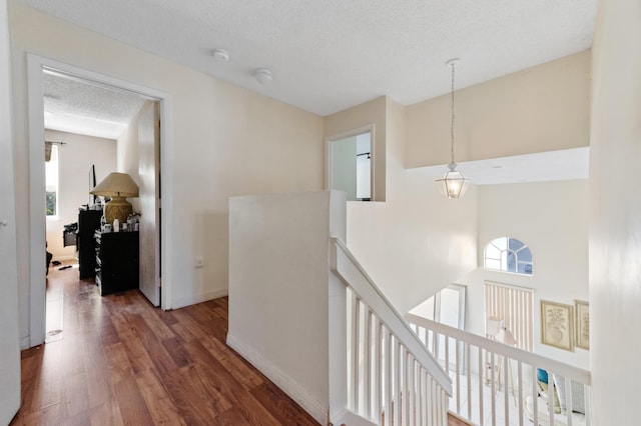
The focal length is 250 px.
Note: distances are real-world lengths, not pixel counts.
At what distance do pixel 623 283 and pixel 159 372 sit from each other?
2378 mm

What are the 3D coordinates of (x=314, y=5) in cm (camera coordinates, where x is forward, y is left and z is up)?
(188, 4, 157)

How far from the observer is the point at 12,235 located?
4.24ft

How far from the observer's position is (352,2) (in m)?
1.84

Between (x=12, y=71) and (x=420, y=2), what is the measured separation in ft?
9.91

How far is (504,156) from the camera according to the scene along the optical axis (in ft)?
9.19

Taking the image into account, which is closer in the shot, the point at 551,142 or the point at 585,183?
the point at 551,142

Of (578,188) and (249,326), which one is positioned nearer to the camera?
(249,326)

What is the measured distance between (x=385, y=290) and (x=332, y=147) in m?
2.39

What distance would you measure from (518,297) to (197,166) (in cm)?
685

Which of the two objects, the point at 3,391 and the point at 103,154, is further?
the point at 103,154

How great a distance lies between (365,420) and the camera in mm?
1307

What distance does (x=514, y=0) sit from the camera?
180cm

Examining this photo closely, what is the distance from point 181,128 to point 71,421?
2.40m

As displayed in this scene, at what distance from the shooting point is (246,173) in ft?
10.5

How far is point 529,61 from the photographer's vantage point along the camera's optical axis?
253 centimetres

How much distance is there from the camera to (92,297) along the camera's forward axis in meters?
2.89

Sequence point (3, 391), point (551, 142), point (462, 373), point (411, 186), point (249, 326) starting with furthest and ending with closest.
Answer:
1. point (462, 373)
2. point (411, 186)
3. point (551, 142)
4. point (249, 326)
5. point (3, 391)

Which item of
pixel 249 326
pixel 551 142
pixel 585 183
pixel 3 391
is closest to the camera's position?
pixel 3 391

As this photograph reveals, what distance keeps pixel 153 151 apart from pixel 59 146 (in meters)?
4.22

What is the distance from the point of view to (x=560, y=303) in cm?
505

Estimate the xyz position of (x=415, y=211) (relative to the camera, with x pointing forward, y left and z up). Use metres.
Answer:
(3.79, -1.45, 0.02)

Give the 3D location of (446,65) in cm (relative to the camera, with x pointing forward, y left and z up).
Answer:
(261, -132, 155)
